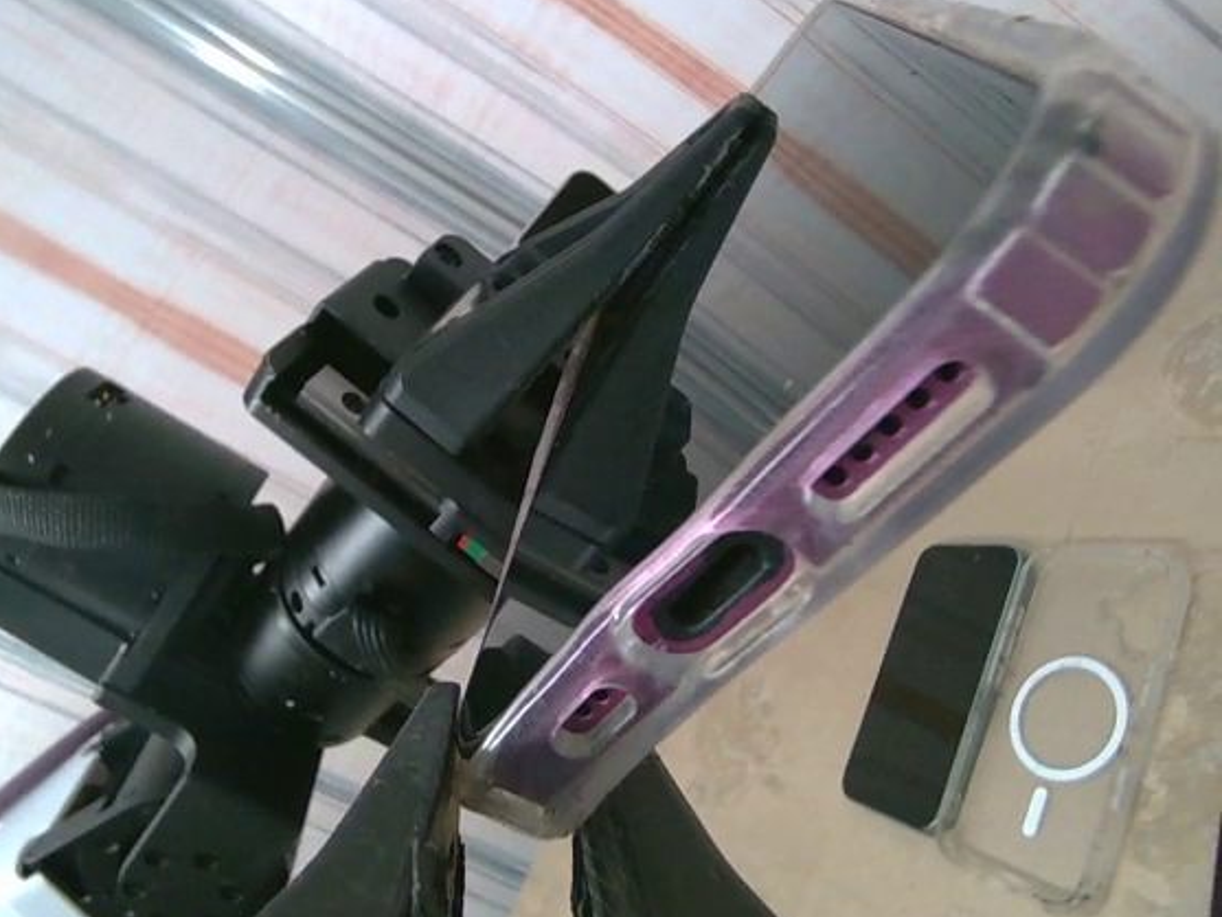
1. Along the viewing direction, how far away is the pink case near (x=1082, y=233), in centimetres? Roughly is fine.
approx. 6 cm
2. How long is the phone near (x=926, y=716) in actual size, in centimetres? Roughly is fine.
approx. 15 cm
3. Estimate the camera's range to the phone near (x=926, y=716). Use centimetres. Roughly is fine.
approx. 43 cm
